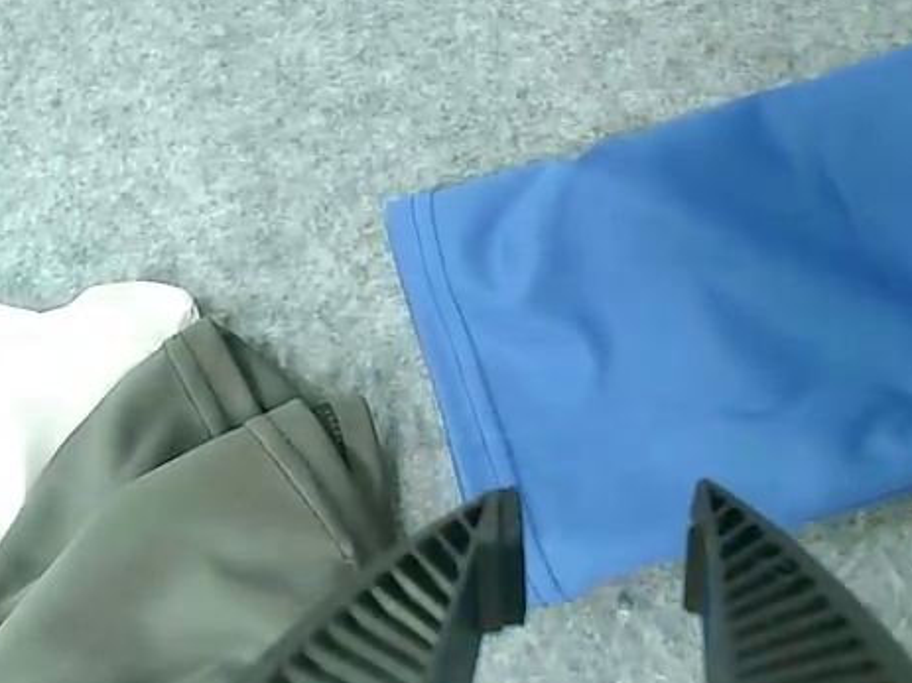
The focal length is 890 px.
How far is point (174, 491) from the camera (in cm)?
27.5
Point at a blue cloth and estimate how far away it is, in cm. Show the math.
Position in the image: (820, 296)
Endpoints: (793, 83), (903, 492)
Size in pixels = √((903 − 793)² + (492 − 83)²) = 424 px
Real size ≈ 14.6 cm
Distance = focal length × real size / size in pixels = 890 × 14.6 / 424 = 30.6 cm
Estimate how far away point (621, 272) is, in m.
0.297
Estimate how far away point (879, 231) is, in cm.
29.8
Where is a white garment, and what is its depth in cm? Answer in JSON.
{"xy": [28, 371], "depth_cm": 28.8}
